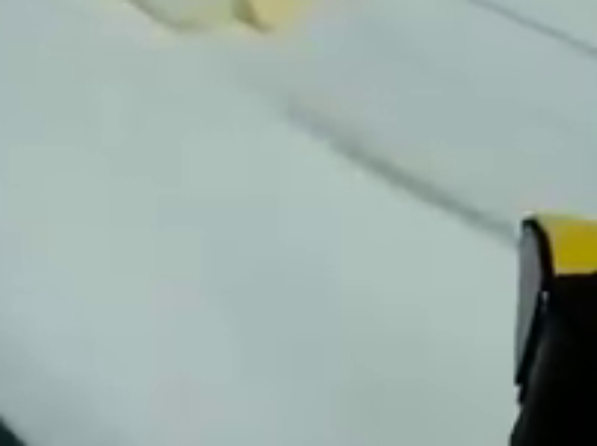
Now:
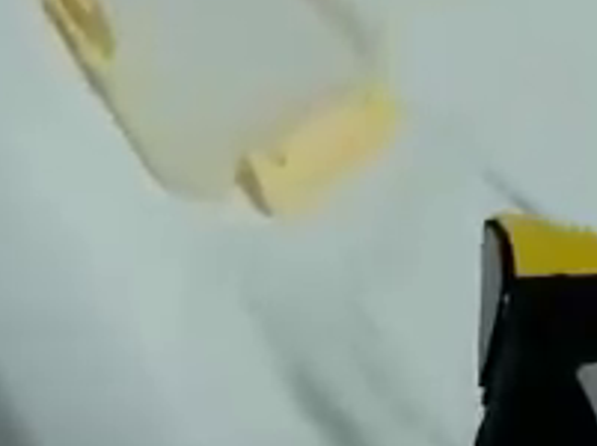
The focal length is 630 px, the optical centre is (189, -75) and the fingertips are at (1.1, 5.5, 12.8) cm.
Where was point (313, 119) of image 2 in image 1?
out of view
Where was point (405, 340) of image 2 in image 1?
[396, 84]
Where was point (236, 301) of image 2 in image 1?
[247, 88]
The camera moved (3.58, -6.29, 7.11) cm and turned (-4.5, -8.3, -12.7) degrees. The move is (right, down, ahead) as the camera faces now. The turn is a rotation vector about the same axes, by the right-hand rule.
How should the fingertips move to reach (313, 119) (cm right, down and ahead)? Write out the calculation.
Same point in image 1: out of view, so can't triangulate
Depth ≈ 22.4 cm
Right of the camera ≈ 4.6 cm
Down from the camera ≈ 7.2 cm
Offset = (right, down, depth) - fingertips = (4.6, 7.2, 22.4) - (1.1, 5.5, 12.8) = (3.5, 1.7, 9.6) cm
If I closed now, would that point be between the fingertips? no
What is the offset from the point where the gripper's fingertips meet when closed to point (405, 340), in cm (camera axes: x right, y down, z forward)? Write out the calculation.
Same point in image 1: (396, 84)
Lens distortion: too large to triangulate
Depth ≈ 15.9 cm
Right of the camera ≈ 6.8 cm
Down from the camera ≈ 13.1 cm
Offset = (right, down, depth) - fingertips = (6.8, 13.1, 15.9) - (1.1, 5.5, 12.8) = (5.7, 7.6, 3.1) cm
If I closed now, would that point be between the fingertips? no
